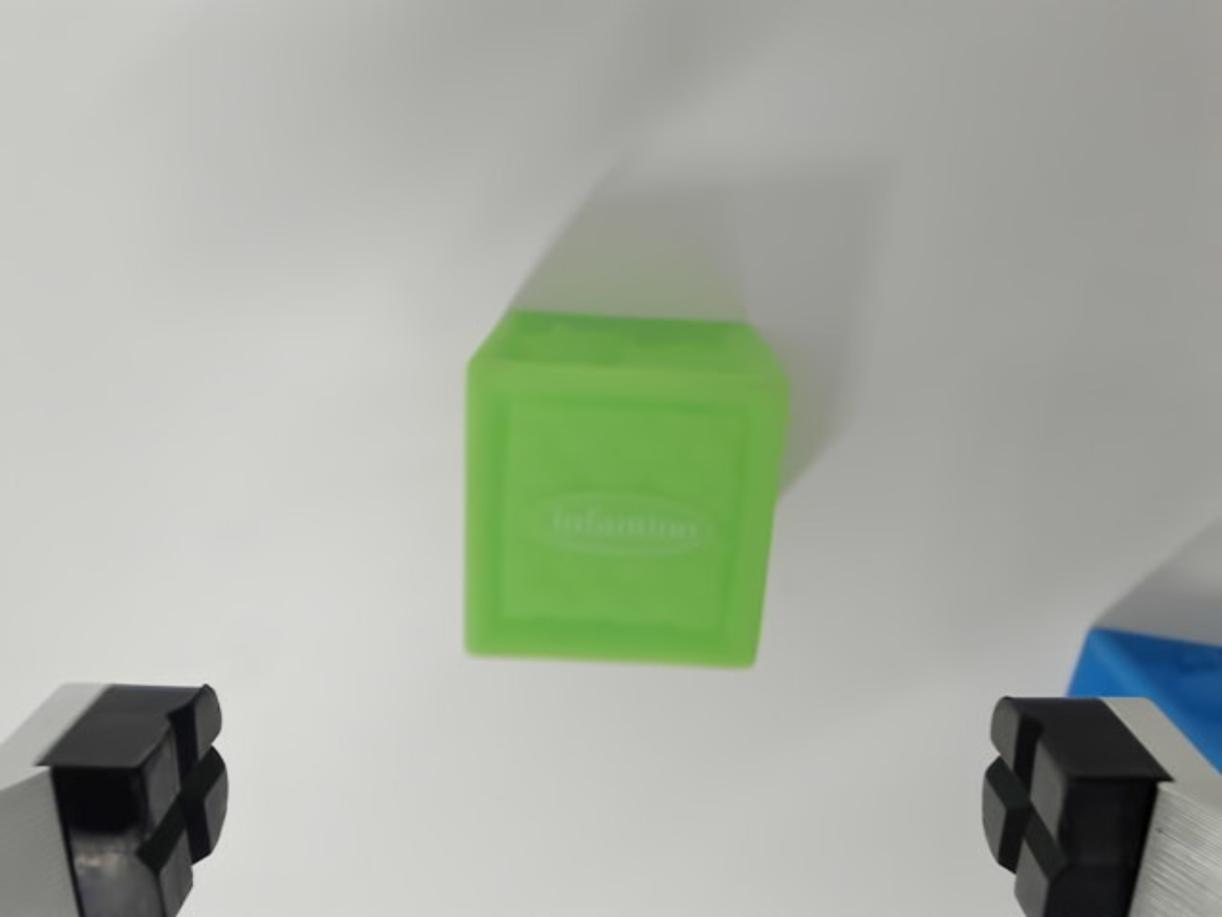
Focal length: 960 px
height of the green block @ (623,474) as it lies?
approximately 2.0 inches

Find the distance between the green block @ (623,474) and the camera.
approximately 6.6 inches

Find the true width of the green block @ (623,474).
approximately 2.1 inches

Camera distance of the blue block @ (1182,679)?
approximately 8.3 inches

